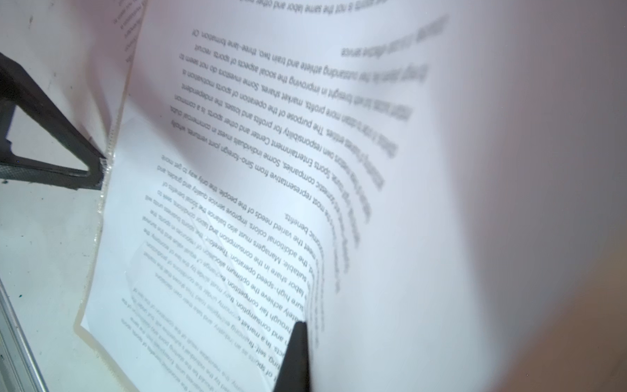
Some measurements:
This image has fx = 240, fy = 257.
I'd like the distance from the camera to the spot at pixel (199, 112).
Roughly 12.3 centimeters.
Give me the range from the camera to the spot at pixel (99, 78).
Looks like 15.2 centimeters.
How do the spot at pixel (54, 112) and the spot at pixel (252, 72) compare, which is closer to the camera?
It's the spot at pixel (252, 72).
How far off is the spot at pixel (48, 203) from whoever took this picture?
Maybe 18.7 centimeters.
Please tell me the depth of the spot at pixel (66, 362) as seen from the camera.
19.2 centimeters, roughly.
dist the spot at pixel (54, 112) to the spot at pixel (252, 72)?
approx 12.4 centimeters
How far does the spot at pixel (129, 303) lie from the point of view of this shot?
Approximately 15.4 centimeters.
